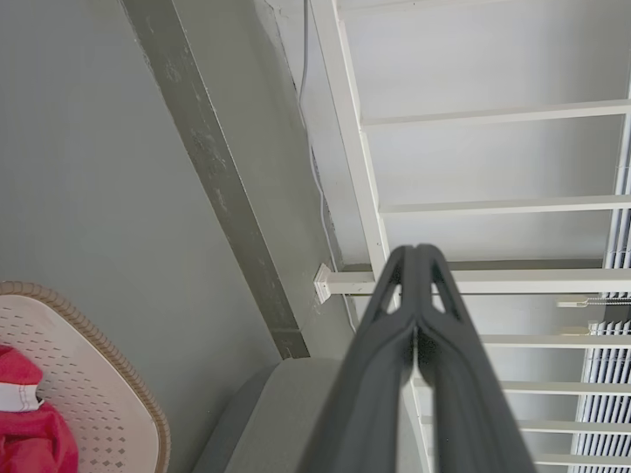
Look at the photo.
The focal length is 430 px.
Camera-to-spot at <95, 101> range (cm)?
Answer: I'd say 59 centimeters.
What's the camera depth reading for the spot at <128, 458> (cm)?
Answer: Somewhere near 49 centimeters.
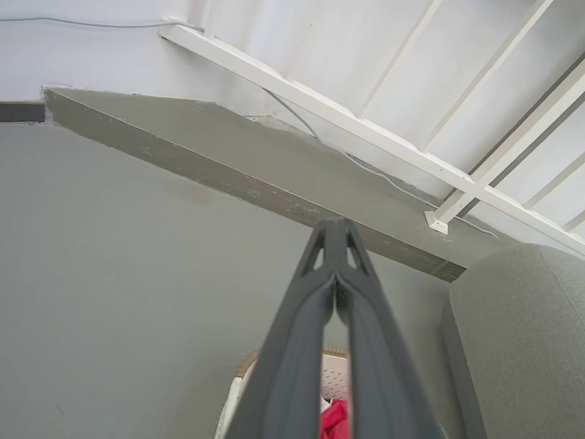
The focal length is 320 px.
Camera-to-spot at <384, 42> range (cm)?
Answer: I'd say 84 centimeters.
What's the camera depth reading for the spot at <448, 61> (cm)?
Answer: Somewhere near 85 centimeters.
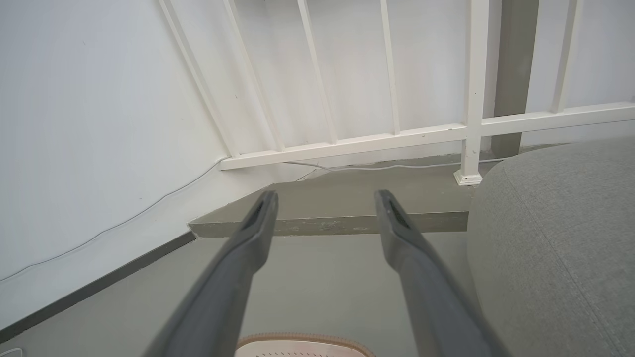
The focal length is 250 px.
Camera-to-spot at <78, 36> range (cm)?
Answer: I'd say 60 centimeters.
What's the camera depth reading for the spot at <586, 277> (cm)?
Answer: Somewhere near 20 centimeters.
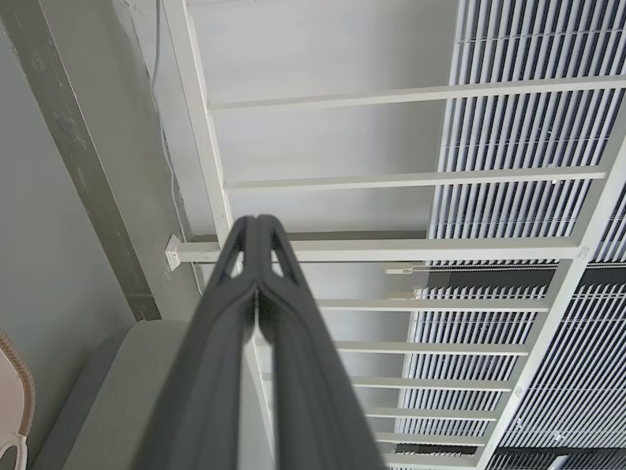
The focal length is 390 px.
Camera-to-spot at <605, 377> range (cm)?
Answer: I'd say 141 centimeters.
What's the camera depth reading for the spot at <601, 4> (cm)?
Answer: Somewhere near 73 centimeters.
